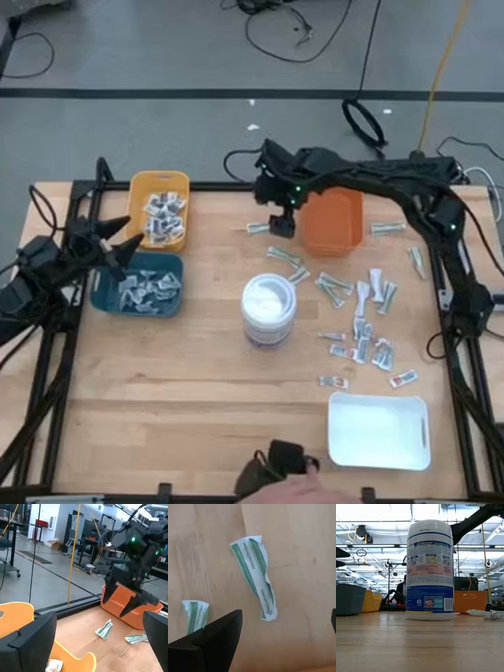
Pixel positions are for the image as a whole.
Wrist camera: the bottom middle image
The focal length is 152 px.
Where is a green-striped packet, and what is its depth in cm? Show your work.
Position in the image: (257, 574)
Edge pixels: (244, 537), (278, 613)
Apparent size = sqrt((278 - 244)**2 + (613 - 537)**2) = 83 px
True size ~ 8.7 cm
Depth = focal length * true size / apparent size = 152 * 8.7 / 83 = 15.9 cm
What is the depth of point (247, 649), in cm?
16.0
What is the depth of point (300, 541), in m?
0.159
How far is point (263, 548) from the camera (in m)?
0.156
